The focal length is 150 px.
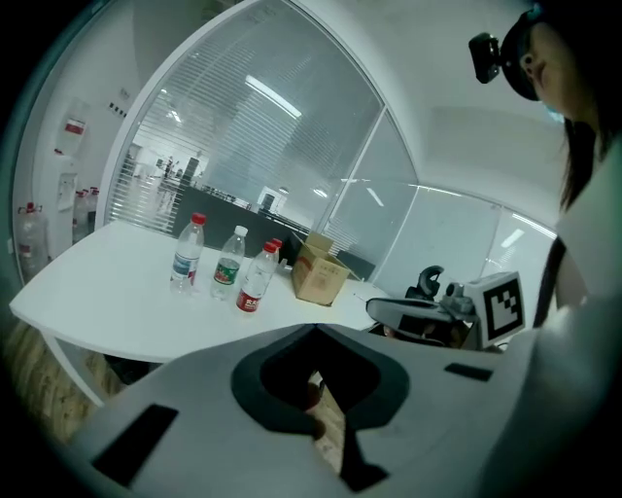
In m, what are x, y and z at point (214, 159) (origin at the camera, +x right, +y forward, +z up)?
(-0.480, 0.558, 0.442)

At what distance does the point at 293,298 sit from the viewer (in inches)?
25.08

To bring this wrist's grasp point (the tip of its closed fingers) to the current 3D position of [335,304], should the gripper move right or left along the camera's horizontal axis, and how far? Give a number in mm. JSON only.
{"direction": "right", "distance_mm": 114}

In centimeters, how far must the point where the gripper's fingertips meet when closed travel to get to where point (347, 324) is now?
60.8

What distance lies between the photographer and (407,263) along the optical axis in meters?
1.725

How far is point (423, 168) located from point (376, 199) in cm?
106.5

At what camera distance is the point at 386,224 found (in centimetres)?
160.4

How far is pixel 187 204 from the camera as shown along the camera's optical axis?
0.515 metres

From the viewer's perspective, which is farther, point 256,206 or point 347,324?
point 256,206

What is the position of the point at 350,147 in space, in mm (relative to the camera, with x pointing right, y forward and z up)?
(271, 938, 768)

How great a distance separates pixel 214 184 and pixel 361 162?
1043 millimetres

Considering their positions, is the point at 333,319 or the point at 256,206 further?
the point at 256,206

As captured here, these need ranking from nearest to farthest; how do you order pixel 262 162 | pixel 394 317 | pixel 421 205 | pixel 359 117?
pixel 394 317 → pixel 262 162 → pixel 359 117 → pixel 421 205

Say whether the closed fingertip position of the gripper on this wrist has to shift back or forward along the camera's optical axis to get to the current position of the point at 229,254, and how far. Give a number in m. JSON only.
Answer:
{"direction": "forward", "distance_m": 0.252}

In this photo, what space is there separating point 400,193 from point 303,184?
4.400 feet

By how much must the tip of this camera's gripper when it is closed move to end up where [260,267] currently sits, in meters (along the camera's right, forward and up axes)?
(-0.139, 0.240, 0.010)

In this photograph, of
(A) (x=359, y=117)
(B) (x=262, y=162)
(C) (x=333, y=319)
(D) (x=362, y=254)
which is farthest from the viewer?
(D) (x=362, y=254)

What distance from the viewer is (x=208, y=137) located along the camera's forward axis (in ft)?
1.623

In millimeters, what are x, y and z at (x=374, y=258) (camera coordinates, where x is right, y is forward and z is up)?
(757, 1744, -95)

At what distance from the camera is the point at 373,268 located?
1787 mm

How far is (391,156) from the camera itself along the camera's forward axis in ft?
3.989

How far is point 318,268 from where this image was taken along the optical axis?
0.627m

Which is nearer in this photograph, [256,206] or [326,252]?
[256,206]

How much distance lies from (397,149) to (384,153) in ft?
0.884

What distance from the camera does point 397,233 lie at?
188.4 cm

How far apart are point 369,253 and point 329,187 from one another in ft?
3.149

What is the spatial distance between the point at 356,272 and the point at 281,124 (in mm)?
1447
